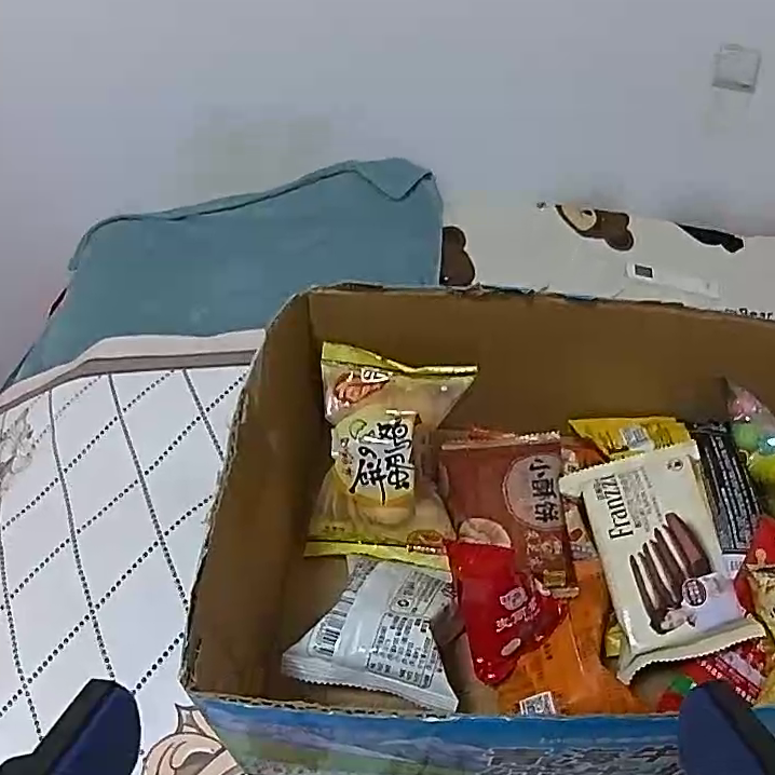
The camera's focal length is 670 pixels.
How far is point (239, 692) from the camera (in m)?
0.265
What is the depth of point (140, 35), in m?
0.861
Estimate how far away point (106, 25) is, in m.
0.839
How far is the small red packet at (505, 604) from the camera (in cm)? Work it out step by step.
True size ≈ 4.2 cm
Edges: (461, 615), (547, 594)
Size in the image = √((547 - 461)² + (615 - 594)²) = 89 px
Depth = focal length · true size / size in the image = 670 · 4.2 / 89 = 31.6 cm
